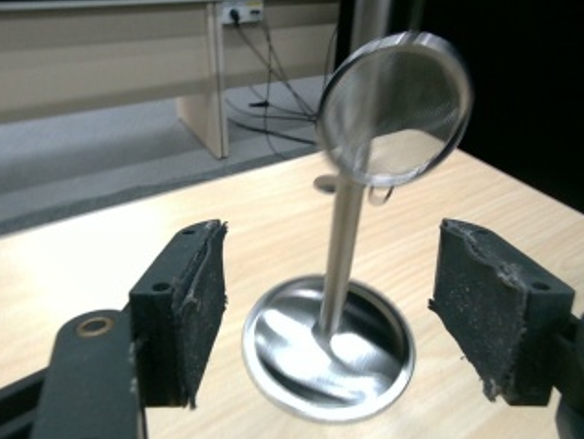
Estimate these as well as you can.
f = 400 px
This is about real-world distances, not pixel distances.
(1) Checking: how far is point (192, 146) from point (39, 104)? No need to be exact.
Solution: About 0.8m.
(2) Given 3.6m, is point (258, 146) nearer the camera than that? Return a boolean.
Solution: True
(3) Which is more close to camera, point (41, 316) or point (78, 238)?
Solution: Point (41, 316).
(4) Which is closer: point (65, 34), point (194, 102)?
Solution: Point (65, 34).
